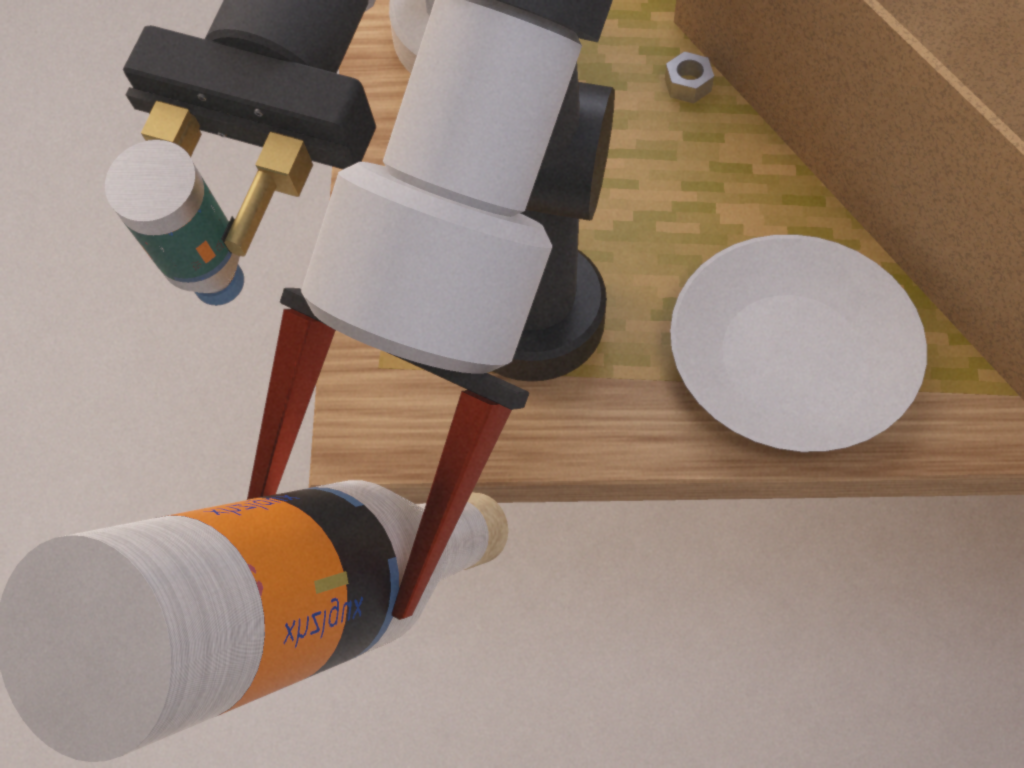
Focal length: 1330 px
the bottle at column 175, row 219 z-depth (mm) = 658
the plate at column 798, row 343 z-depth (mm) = 893
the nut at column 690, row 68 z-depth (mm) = 1011
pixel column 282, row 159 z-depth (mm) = 712
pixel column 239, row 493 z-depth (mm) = 1814
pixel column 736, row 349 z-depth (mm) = 892
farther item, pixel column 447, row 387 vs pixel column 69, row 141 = pixel column 69, row 141
